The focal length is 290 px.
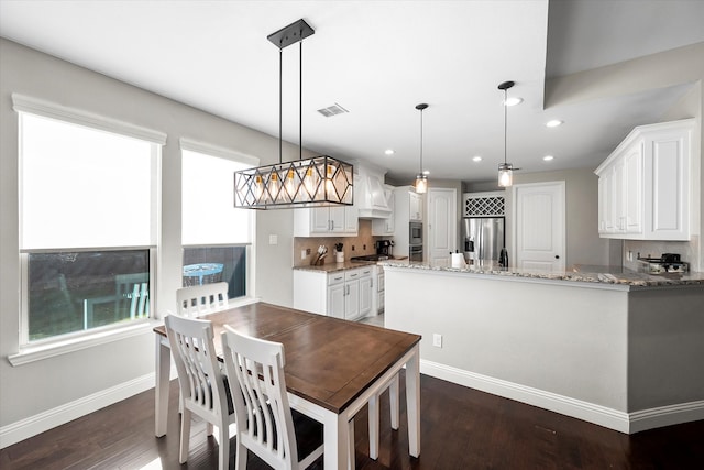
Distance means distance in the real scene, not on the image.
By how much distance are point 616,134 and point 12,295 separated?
574cm

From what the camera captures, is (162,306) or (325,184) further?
(162,306)

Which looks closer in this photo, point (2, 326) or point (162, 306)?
point (2, 326)

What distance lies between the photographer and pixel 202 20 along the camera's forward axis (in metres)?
1.69

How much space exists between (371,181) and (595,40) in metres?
3.29

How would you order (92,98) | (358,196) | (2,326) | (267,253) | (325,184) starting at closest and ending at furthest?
(325,184) < (2,326) < (92,98) < (267,253) < (358,196)

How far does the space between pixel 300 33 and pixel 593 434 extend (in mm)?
3224

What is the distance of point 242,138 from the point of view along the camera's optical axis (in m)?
3.32

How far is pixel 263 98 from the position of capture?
2.64 m

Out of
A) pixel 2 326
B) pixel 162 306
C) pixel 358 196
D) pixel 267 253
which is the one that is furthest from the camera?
pixel 358 196

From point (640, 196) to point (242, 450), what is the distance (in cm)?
346

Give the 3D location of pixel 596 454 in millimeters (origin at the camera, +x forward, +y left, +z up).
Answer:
(1812, -1510, -1350)

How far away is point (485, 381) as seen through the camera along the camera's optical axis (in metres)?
2.53

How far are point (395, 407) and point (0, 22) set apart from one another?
3391 mm

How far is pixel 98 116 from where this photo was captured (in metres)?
2.26

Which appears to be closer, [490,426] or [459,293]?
[490,426]

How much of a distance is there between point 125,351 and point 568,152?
5709mm

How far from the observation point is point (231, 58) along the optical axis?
2066 mm

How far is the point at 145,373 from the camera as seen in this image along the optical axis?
253cm

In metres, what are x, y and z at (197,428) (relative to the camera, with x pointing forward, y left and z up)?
(2.03, 1.07, -1.34)

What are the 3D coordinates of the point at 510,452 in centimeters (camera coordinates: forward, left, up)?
(181, -98, -135)

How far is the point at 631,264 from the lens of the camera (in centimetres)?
389

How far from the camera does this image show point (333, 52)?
6.43 ft
